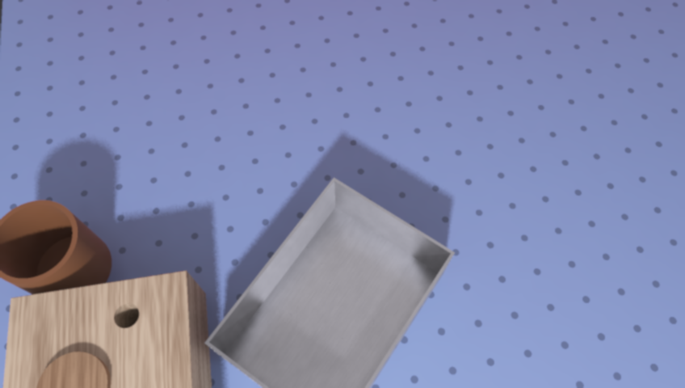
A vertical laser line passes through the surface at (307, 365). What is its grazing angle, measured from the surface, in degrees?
90
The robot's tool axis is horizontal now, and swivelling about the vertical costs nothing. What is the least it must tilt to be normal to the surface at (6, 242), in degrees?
0
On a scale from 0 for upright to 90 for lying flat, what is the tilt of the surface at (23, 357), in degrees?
90
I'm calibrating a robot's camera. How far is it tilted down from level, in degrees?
65
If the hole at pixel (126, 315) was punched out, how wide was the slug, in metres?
0.018
